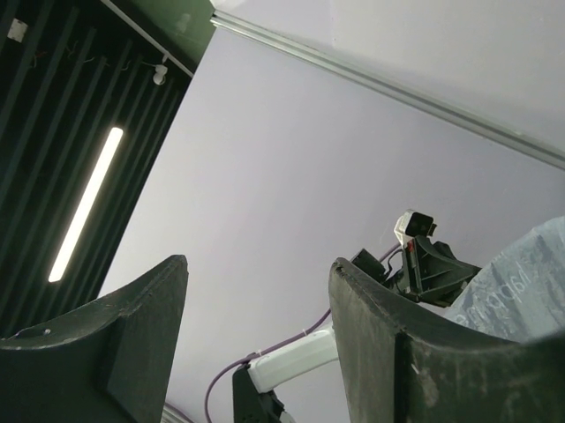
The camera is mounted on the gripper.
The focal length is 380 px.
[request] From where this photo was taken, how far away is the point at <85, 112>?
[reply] 2.194 m.
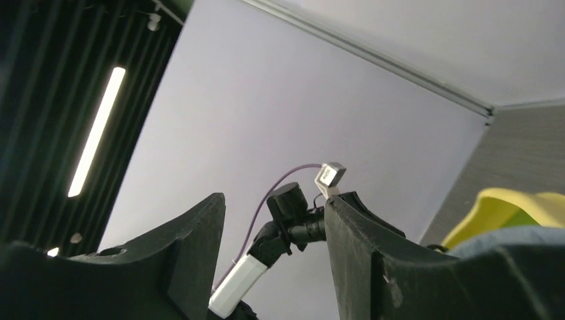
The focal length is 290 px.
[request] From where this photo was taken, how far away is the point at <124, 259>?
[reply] 0.062 m.
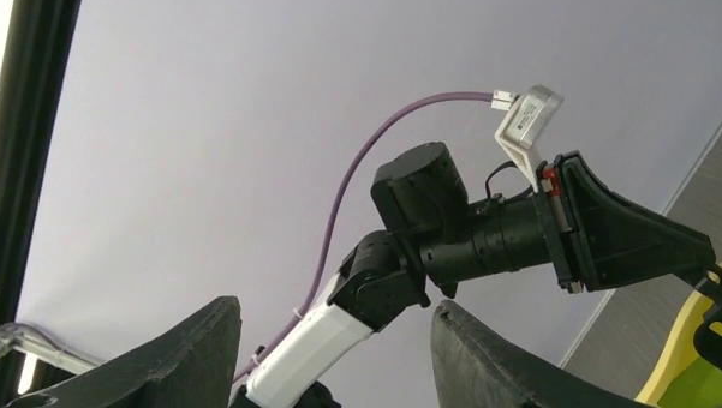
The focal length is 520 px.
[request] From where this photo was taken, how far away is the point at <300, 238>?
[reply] 0.888 m.
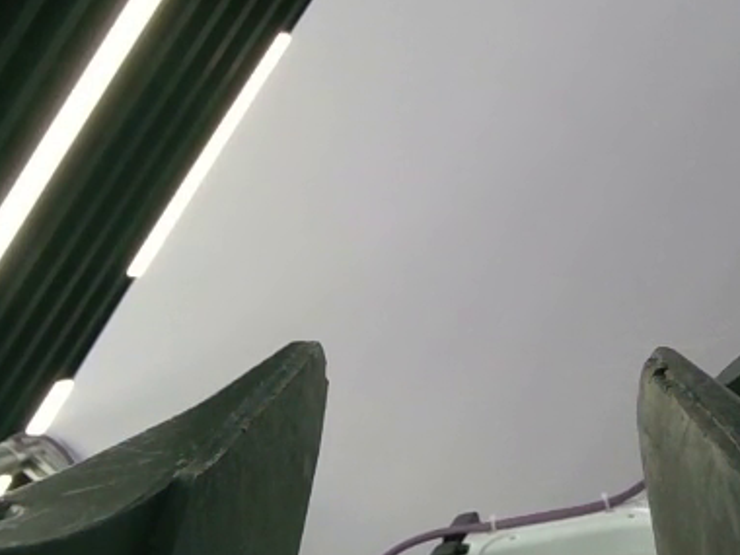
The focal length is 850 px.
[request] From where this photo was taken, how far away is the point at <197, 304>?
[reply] 1.069 m.
